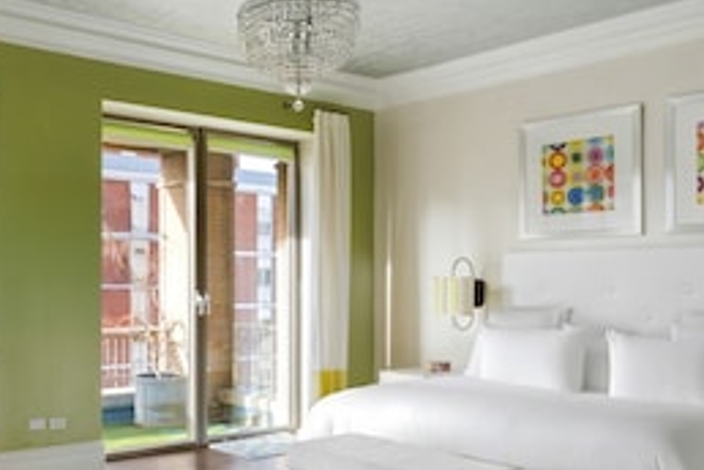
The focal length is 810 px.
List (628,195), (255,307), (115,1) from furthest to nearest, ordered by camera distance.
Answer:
(255,307) > (628,195) > (115,1)

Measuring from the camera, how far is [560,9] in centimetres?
521

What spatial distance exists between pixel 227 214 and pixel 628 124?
278 centimetres

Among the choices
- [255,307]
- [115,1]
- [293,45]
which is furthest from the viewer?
[255,307]

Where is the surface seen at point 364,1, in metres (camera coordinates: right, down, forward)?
(0.03, -1.33, 4.87)

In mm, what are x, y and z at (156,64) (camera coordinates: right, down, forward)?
(-1319, -1140, 5343)

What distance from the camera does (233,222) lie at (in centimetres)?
634

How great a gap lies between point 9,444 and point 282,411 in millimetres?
2543

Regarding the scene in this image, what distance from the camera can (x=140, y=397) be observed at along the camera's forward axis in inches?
239

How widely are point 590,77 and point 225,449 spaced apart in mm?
3477

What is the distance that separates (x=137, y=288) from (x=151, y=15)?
80.7 inches

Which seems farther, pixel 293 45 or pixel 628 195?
pixel 628 195

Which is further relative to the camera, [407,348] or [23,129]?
[407,348]

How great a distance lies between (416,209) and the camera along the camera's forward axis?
653cm

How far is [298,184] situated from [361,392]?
264 centimetres

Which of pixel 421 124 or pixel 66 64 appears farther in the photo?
pixel 421 124

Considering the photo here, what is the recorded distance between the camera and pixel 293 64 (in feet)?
11.1

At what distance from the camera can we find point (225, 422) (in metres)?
6.24

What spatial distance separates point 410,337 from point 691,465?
3.35m

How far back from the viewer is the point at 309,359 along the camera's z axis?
620cm

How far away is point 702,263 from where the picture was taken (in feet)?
16.5

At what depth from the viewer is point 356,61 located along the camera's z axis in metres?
6.15

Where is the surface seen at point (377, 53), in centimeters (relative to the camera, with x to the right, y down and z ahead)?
(13, -126, 593)
